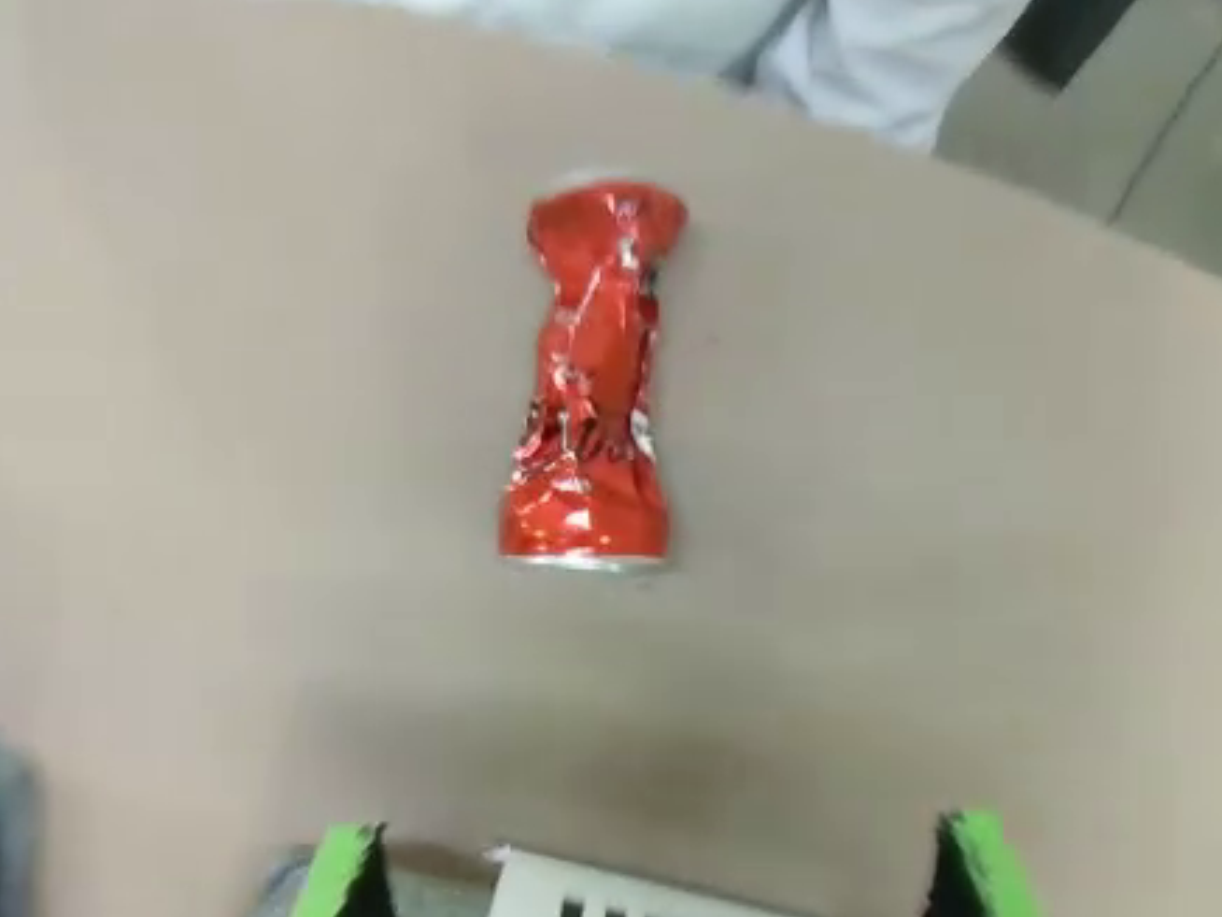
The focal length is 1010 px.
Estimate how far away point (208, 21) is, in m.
0.34
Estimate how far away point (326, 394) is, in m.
0.33
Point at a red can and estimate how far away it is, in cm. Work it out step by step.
Position in the image: (592, 374)
Edge pixels: (582, 568), (602, 181)
Span in the image = √((602 − 582)² + (568 − 181)²) = 388 px
True span ≈ 11.5 cm
Distance = focal length × true span ÷ span in the image = 1010 × 11.5 ÷ 388 = 29.9 cm
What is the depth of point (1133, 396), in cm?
35.2
